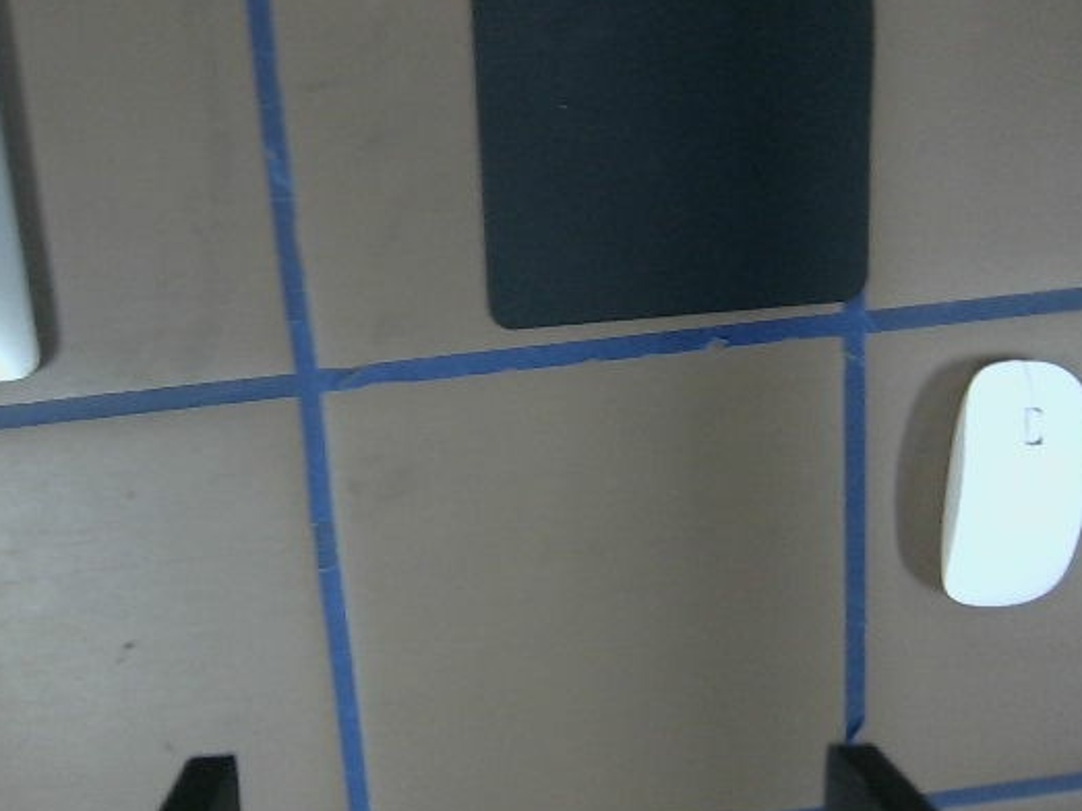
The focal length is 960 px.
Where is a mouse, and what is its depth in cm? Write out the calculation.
Location: (1018, 474)
Opposite edges: (1002, 605), (1034, 363)
Size in pixels = √((1034 - 1002)² + (605 - 363)²) = 244 px
Actual size ≈ 11.1 cm
Depth = focal length · actual size / size in pixels = 960 · 11.1 / 244 = 43.7 cm
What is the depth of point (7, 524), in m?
0.41
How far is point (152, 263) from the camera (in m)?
0.39
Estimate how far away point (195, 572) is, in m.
0.42
